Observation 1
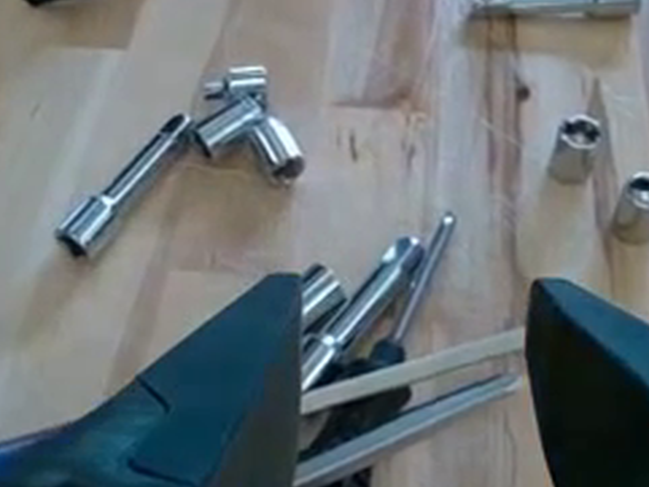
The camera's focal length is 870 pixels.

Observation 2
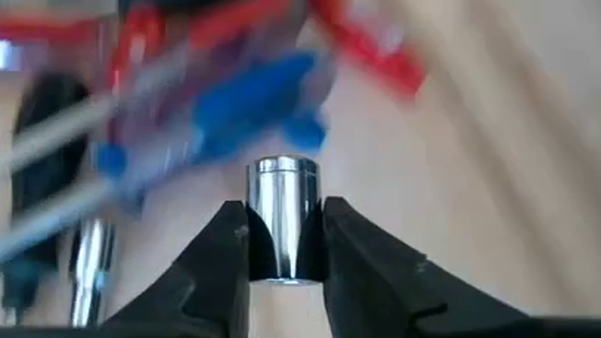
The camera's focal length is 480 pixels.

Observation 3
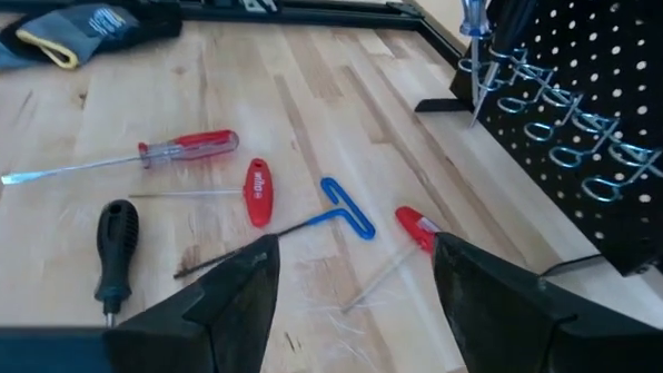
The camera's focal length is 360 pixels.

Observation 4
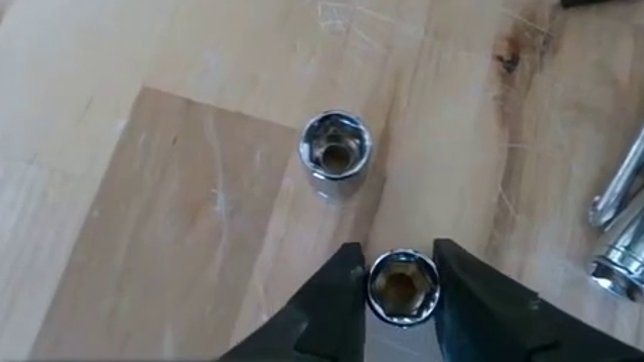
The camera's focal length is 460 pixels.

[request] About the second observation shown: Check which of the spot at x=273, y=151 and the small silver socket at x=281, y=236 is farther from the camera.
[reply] The spot at x=273, y=151
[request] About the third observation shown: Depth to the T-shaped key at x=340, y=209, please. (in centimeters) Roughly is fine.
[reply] Roughly 34 cm
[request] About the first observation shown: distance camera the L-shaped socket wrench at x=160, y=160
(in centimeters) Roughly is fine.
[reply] Roughly 33 cm
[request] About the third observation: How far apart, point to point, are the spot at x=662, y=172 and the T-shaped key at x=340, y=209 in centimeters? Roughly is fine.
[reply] Roughly 26 cm
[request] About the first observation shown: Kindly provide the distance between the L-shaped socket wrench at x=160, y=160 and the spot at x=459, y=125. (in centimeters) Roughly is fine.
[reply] Roughly 12 cm
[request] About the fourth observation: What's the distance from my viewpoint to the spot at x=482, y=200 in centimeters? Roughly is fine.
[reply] Roughly 11 cm
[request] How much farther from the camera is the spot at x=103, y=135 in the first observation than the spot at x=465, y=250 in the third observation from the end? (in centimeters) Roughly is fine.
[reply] 14 cm
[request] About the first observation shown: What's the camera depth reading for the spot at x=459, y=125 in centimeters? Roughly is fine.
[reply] Roughly 35 cm
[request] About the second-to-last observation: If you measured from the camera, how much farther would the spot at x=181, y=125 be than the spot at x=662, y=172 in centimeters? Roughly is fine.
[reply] Roughly 10 cm
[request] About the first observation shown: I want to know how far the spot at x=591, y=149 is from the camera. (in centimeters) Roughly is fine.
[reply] Roughly 32 cm
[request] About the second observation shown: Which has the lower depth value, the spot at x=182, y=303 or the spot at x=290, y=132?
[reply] The spot at x=182, y=303
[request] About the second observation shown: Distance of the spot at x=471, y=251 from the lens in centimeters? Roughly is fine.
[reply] Roughly 21 cm
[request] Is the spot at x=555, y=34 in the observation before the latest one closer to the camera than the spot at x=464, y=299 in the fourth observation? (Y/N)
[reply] N
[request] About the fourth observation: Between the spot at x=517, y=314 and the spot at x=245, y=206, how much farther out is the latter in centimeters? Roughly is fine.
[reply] Roughly 5 cm
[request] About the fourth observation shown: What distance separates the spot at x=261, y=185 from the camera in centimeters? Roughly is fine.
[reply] Roughly 12 cm
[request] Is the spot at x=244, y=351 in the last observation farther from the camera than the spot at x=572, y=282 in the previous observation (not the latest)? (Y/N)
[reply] N
